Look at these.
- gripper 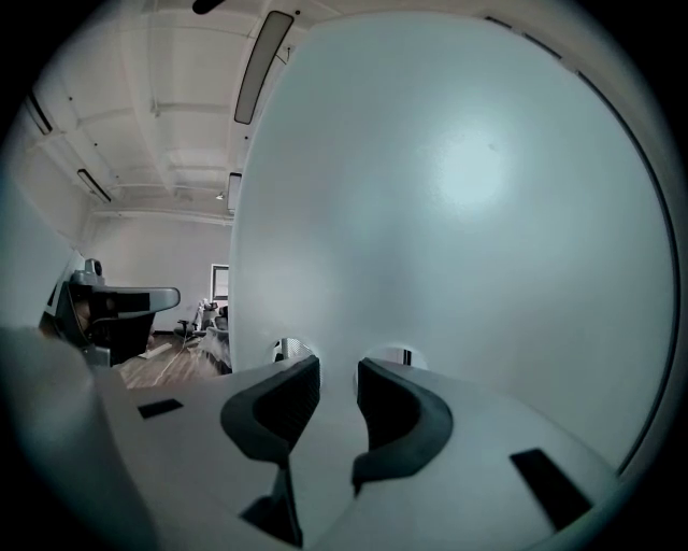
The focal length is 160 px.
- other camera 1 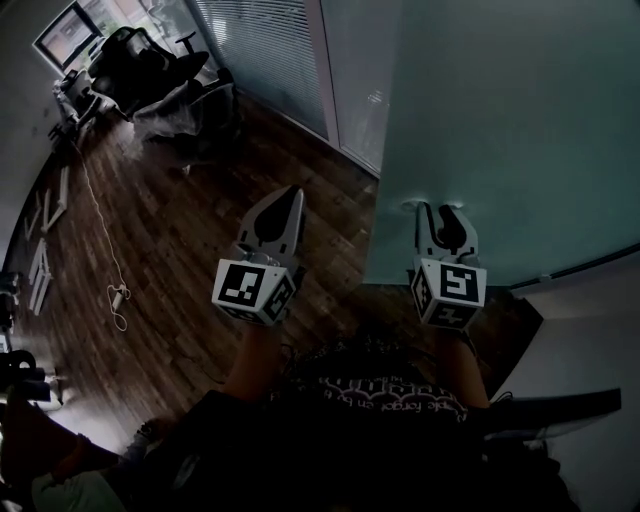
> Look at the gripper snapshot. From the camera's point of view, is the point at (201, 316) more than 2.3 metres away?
Yep
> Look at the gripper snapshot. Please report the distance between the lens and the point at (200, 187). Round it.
3.0 metres
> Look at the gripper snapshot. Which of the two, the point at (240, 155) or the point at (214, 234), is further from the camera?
The point at (214, 234)
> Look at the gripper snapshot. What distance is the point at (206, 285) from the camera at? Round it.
3.6 metres
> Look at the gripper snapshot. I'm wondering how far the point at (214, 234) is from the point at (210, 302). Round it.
1.9 metres
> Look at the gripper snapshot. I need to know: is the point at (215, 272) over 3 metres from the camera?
Yep
